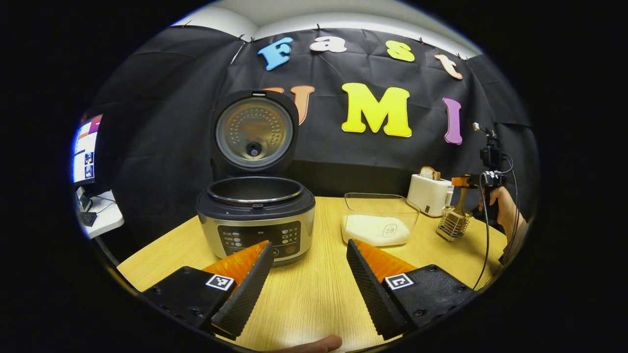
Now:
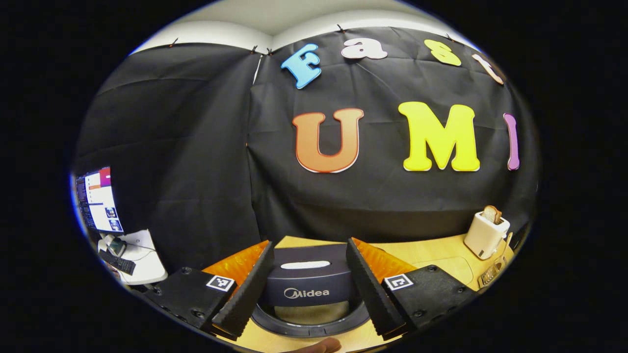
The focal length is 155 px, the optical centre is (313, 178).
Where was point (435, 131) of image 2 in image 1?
[370, 104]
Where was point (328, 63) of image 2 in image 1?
[297, 53]
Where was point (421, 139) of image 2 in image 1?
[357, 109]
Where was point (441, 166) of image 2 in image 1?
[374, 130]
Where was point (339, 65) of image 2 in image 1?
[305, 55]
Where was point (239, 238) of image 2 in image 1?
[195, 196]
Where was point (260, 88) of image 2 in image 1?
[236, 68]
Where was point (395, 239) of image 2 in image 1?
[337, 189]
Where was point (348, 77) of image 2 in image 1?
[309, 64]
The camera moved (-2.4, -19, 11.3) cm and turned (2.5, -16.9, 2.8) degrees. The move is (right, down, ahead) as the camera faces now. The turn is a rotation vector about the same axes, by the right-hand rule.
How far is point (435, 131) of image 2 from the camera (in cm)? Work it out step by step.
Match in image 1: (370, 104)
Lens distortion: too large to triangulate
Estimated depth ≈ 40.2 cm
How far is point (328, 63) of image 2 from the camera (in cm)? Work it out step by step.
Match in image 1: (297, 53)
Lens distortion: too large to triangulate
Estimated depth ≈ 55.5 cm
